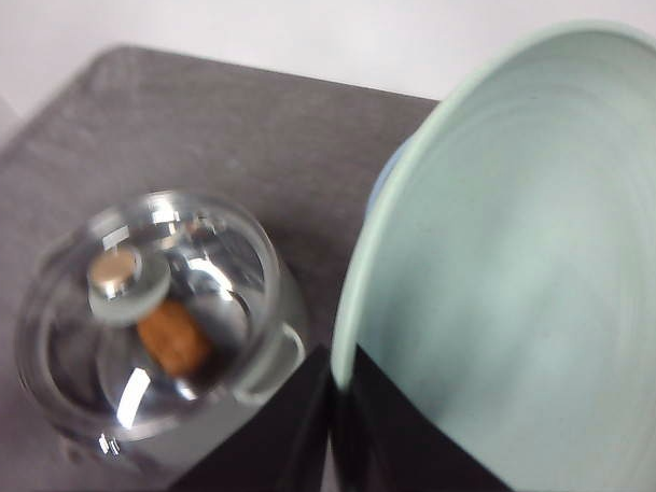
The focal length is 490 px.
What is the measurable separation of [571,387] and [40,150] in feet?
2.824

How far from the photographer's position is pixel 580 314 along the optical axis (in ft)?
0.623

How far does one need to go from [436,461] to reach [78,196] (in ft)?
2.516

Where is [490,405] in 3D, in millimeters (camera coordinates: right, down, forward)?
(59, 58, 176)

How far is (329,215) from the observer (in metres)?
0.630

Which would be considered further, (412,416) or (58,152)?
(58,152)

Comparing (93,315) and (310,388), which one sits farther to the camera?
(93,315)

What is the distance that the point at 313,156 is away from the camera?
2.276 feet

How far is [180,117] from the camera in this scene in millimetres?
794

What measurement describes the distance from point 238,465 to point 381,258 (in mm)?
77

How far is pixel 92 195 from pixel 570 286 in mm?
702

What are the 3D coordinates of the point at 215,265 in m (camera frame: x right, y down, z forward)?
(-0.119, 0.021, 0.522)

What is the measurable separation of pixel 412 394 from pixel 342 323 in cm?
5.5

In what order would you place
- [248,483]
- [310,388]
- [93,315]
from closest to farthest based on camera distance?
[248,483]
[310,388]
[93,315]

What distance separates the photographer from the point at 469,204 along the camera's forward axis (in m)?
0.158

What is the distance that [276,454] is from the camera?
0.251 ft

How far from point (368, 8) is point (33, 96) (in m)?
1.060

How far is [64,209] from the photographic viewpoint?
71.9cm

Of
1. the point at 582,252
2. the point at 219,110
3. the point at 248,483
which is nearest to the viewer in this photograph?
the point at 248,483

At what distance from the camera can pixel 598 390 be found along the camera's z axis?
0.197 meters

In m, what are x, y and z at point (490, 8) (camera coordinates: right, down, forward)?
(0.195, -0.285, 0.582)

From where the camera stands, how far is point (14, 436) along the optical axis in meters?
0.538

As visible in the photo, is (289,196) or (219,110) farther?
(219,110)
